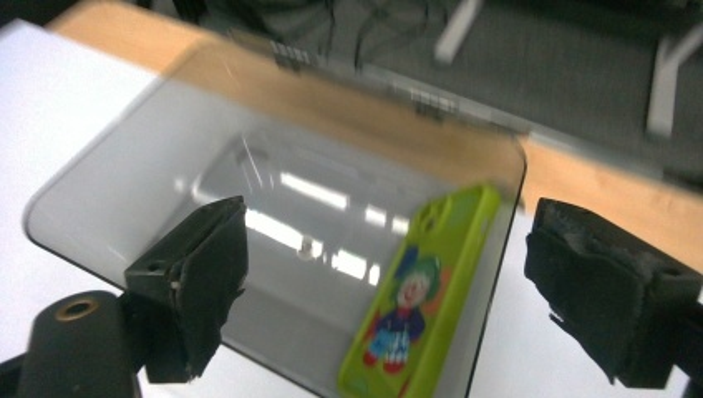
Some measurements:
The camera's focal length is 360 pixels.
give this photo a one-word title container
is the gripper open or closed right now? it's open, with a wide gap between the two black fingers.
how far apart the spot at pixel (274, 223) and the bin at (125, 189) Around 10.5 centimeters, point to point.
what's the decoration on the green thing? it has a colorful cartoon character that looks like a clown on it.
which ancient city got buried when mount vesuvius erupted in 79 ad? pompeii was buried by that eruption, along with nearby towns like herculaneum.
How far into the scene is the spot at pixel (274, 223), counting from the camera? Close to 28.8 centimeters.
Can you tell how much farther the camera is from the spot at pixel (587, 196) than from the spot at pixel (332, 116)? Depth difference is 5.0 centimeters.
